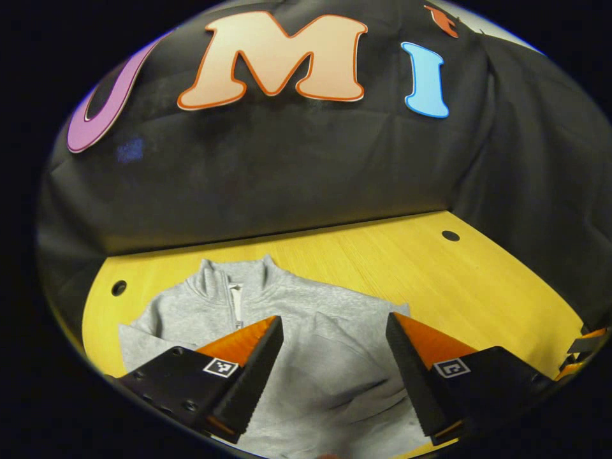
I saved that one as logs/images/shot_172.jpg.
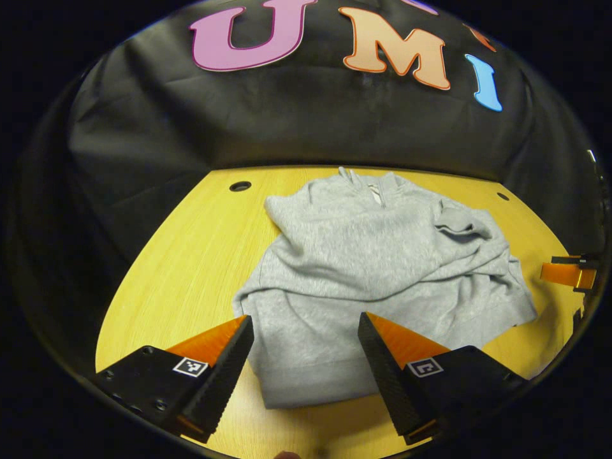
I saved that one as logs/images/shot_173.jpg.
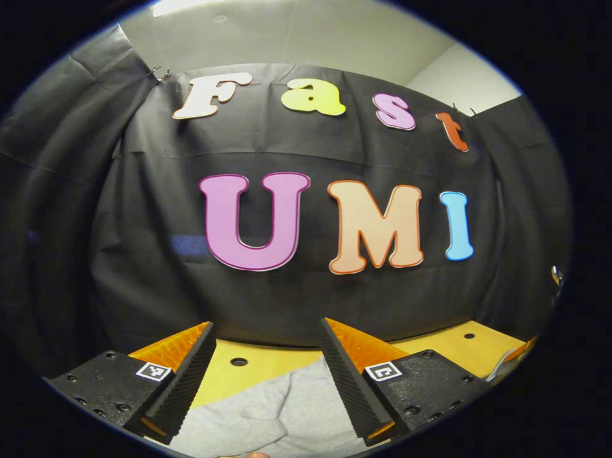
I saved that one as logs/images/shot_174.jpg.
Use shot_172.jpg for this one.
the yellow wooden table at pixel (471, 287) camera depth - 29.4 centimeters
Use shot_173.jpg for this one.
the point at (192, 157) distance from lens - 46.4 centimeters
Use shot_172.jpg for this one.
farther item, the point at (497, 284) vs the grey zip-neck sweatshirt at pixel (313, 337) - the point at (497, 284)
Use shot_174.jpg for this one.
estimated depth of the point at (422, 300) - 57.7 centimeters
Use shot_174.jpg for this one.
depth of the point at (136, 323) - 41.2 centimeters
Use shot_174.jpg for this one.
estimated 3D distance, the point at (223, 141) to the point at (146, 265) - 50.3 centimeters
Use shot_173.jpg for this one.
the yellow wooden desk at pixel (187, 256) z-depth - 27.1 centimeters
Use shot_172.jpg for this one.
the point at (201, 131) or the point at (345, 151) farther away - the point at (345, 151)
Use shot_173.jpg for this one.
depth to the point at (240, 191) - 42.9 centimeters
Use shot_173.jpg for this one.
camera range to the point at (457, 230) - 24.4 centimeters
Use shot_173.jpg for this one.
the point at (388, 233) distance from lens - 24.6 centimeters
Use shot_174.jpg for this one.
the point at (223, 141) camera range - 55.0 centimeters
